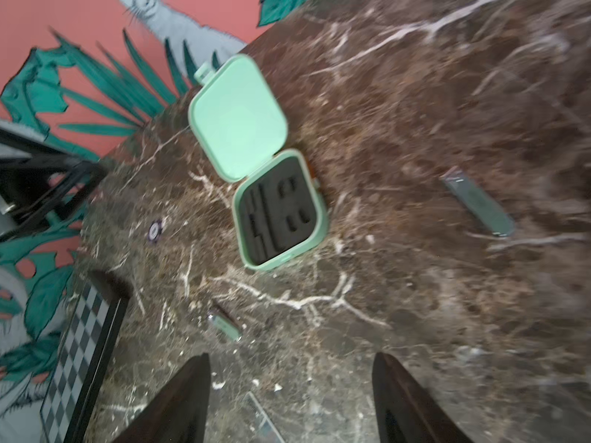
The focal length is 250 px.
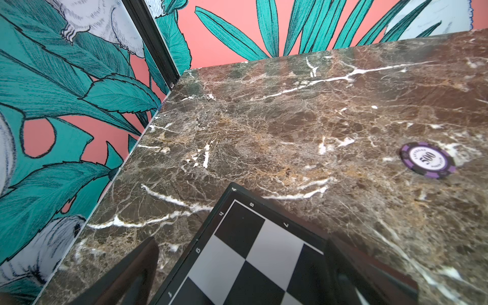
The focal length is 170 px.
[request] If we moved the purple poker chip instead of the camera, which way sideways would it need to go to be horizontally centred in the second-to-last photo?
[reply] right
